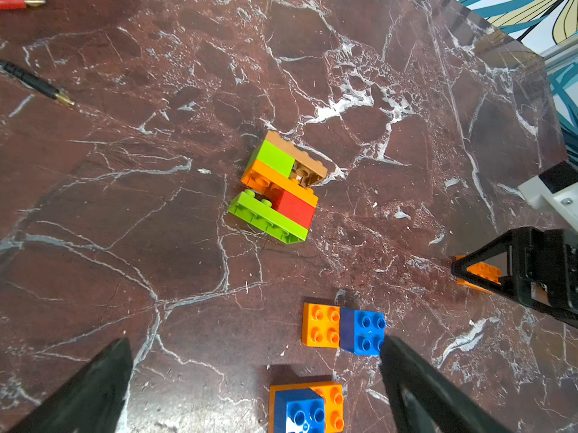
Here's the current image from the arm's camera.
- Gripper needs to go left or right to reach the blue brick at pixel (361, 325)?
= right
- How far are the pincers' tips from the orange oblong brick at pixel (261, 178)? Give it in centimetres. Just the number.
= 14.2
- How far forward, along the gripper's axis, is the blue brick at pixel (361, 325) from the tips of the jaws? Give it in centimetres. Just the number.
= 8.4
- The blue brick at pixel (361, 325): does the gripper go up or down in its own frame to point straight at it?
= down
